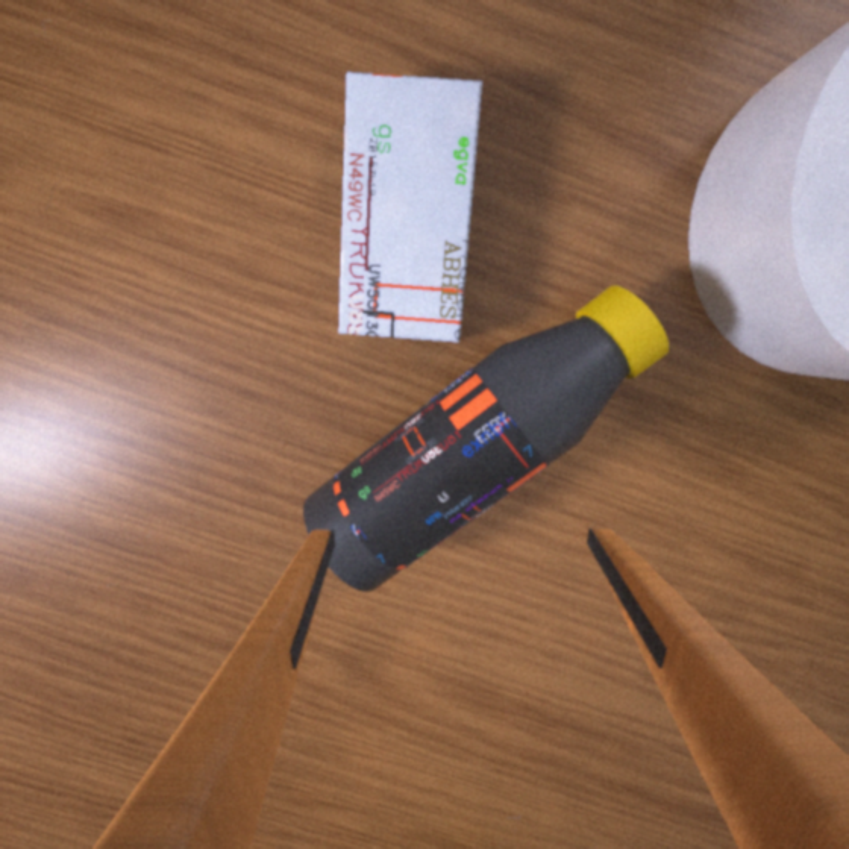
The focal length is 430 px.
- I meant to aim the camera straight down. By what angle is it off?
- 12°.
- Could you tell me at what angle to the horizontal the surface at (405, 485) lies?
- 20°.
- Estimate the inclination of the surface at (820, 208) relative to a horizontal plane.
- 0°.
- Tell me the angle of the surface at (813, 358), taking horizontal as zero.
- 90°.
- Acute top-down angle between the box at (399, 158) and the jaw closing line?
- 86°.
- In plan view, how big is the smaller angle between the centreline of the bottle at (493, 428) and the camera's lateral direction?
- 39°.
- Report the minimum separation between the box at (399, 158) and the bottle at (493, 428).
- 1.0 cm.
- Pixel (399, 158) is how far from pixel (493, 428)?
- 9.3 cm.
